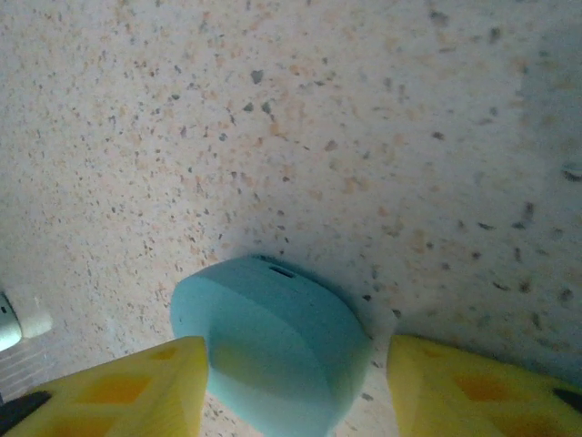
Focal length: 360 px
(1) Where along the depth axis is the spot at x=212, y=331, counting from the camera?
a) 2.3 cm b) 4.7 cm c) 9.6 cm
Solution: c
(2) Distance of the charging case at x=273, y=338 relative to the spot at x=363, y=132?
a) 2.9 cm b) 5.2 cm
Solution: b
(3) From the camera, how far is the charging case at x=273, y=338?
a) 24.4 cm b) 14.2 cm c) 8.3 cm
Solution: c
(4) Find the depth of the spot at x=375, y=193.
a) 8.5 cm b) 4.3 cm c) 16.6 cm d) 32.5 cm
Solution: a
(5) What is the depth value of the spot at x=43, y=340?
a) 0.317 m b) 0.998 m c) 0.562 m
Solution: a
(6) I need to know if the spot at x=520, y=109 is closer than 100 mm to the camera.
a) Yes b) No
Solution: a
